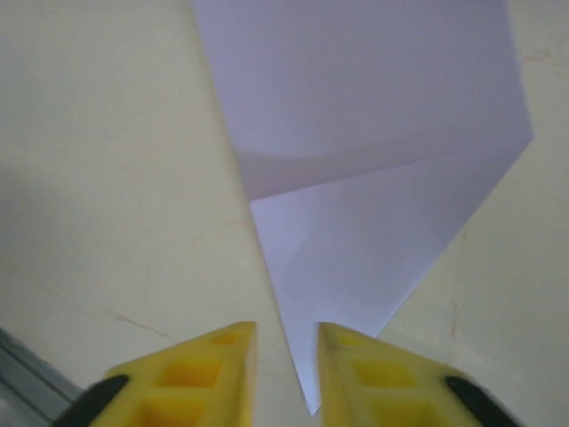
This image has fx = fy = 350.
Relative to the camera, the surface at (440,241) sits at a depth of one hundred twenty-two millimetres.
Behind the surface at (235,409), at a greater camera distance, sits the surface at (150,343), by one hundred thirty-four millimetres.
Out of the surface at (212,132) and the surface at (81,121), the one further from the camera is the surface at (81,121).
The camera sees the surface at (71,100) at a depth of one hundred ninety-seven millimetres.
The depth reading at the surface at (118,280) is one hundred ninety-six millimetres.
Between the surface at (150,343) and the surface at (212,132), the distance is one hundred twenty millimetres.
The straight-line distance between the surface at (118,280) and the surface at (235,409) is one hundred sixty-three millimetres.
